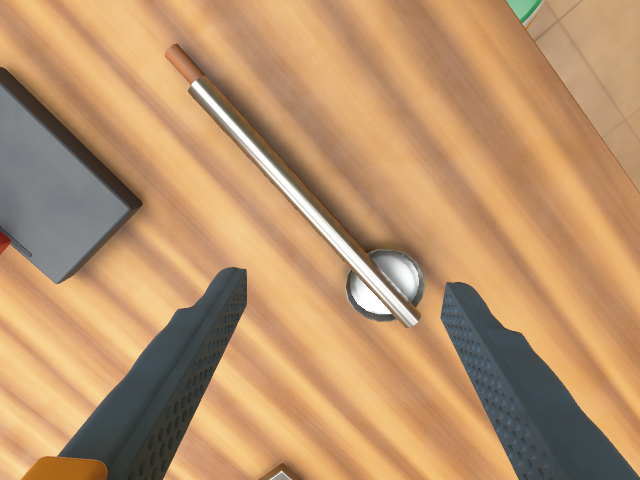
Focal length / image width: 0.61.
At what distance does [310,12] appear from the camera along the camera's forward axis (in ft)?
0.853

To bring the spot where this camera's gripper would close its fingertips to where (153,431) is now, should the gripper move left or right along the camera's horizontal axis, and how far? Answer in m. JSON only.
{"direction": "left", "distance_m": 0.044}

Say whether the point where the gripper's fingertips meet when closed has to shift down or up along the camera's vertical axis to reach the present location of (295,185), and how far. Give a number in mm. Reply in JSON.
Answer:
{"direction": "up", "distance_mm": 58}

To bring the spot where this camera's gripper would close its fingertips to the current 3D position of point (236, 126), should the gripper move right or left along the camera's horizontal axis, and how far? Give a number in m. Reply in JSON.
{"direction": "left", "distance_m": 0.063}

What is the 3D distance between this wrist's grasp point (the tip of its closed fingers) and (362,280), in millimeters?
119

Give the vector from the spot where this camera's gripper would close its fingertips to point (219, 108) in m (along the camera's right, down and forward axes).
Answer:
(-0.074, -0.105, 0.087)

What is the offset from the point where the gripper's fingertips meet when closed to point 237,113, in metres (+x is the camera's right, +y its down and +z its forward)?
(-0.063, -0.104, 0.092)

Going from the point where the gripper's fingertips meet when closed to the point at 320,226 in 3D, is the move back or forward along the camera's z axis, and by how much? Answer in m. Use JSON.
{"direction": "forward", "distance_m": 0.105}

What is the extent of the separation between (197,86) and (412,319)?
0.697 ft

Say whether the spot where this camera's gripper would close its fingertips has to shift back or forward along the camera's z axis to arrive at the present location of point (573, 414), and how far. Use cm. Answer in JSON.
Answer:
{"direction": "back", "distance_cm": 7.5}

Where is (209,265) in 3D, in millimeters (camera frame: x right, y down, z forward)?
(-87, 20, 315)

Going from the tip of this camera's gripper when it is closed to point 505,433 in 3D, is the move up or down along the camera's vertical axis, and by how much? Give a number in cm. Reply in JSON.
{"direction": "down", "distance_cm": 2.7}

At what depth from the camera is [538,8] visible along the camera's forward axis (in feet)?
2.613

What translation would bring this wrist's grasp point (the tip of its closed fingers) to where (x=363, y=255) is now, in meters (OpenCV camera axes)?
(0.020, -0.011, 0.112)

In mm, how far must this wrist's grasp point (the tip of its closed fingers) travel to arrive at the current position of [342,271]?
146

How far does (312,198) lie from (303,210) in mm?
10

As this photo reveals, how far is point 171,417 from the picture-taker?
0.090 meters

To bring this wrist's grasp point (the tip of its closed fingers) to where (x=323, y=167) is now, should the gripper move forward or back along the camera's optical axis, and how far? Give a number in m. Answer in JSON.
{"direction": "forward", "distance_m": 0.123}

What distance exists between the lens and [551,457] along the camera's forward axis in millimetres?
81
